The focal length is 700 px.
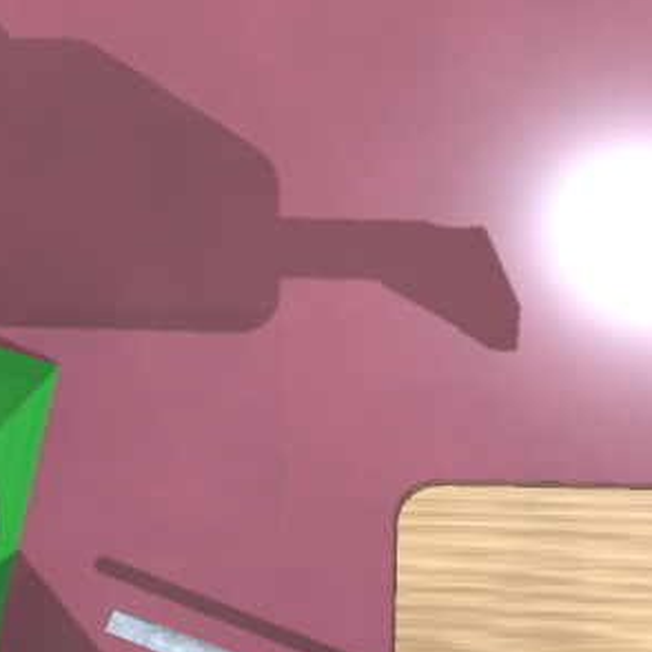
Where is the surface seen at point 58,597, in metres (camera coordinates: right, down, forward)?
(-0.066, 0.066, 0.184)

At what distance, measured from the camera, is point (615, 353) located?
15.3cm

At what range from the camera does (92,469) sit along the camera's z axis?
170mm

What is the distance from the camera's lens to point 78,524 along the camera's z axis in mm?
176

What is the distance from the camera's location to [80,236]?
148 millimetres

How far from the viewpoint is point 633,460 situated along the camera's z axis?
0.163m

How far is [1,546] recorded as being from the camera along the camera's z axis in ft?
0.534

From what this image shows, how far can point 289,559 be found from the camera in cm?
17.7

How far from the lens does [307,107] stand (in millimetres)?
136

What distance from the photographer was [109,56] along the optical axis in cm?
13.3
